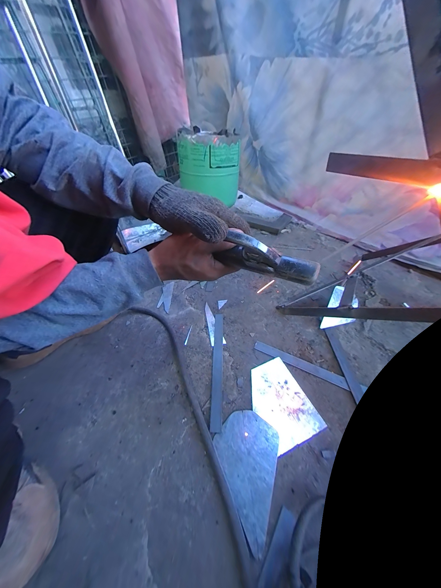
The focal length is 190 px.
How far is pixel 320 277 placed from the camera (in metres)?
0.672

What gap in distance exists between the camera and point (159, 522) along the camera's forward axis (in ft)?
0.976

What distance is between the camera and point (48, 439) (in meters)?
0.384

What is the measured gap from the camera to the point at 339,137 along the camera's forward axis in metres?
0.757

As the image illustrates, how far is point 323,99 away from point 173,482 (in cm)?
122.7

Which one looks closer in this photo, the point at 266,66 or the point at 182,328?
the point at 182,328

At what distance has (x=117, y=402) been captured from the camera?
0.426m

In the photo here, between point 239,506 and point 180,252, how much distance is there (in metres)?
0.393

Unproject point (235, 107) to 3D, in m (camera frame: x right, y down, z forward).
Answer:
(0.073, -0.900, 0.934)

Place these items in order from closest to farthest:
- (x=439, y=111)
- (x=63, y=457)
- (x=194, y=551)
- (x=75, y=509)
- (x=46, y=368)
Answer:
(x=439, y=111) → (x=194, y=551) → (x=75, y=509) → (x=63, y=457) → (x=46, y=368)

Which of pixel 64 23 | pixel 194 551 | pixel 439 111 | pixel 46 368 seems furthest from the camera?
pixel 64 23

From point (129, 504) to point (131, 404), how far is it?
0.503ft

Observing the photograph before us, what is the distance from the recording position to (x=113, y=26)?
2.237 ft

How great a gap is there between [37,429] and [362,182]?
1.252 meters

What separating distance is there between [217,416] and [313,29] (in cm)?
122.4

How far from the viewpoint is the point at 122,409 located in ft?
1.357

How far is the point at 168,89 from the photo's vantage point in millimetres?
1025

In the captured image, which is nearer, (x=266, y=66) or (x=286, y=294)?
(x=286, y=294)

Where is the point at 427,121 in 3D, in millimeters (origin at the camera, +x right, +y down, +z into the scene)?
(203, -170, 191)

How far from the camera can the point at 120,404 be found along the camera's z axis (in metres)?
0.423

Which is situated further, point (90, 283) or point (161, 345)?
point (161, 345)

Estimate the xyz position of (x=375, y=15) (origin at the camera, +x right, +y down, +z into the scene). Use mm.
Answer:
(471, -851, 591)

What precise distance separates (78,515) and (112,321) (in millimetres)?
394
